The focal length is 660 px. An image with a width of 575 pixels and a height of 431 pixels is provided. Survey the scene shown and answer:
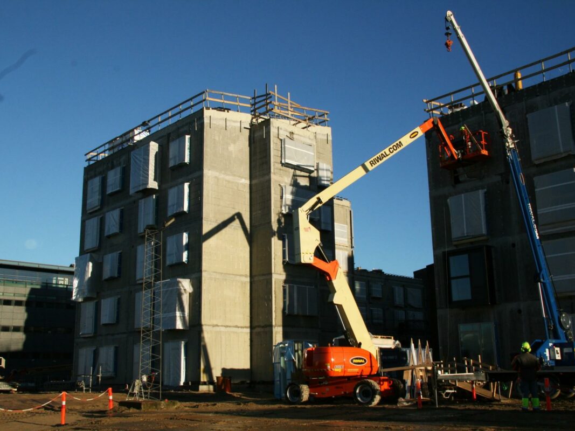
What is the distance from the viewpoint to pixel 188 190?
4274 cm

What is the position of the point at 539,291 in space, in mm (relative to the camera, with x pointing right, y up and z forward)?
(11701, -3521, 30710)

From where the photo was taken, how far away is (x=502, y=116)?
102ft

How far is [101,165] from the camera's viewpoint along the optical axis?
5305 centimetres

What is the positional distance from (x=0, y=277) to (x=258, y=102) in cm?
4443

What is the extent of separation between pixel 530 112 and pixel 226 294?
20.7 m

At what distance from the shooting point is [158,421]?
21.1 meters

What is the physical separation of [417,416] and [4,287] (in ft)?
187

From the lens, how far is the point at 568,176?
30.8 metres

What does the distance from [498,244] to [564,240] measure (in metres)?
3.39

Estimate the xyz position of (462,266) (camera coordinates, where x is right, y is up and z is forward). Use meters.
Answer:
(9.00, -2.65, 33.91)

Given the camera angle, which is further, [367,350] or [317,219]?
[317,219]

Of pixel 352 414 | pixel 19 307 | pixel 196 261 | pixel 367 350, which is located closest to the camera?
pixel 352 414

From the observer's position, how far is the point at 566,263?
99.7 ft

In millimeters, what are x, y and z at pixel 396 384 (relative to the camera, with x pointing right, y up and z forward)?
(4321, -6697, 26034)

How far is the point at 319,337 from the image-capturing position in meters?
43.7

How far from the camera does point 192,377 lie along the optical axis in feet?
130

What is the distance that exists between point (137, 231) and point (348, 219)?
15412 millimetres

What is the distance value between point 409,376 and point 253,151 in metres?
22.6

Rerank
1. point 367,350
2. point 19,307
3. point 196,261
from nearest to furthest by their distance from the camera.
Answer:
point 367,350
point 196,261
point 19,307

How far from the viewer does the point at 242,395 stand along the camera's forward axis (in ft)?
119

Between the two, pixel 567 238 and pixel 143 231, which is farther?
pixel 143 231

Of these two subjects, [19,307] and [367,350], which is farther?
[19,307]
